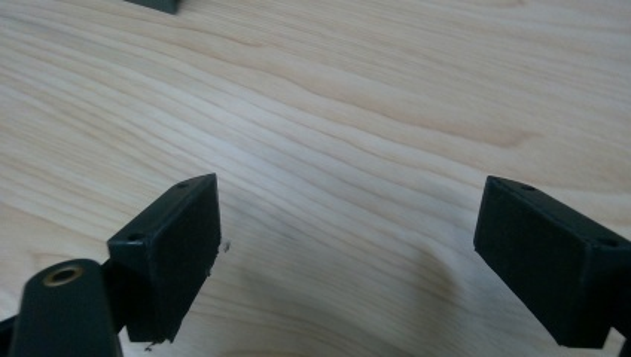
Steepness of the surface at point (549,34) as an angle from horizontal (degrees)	0 deg
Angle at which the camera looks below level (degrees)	61 deg
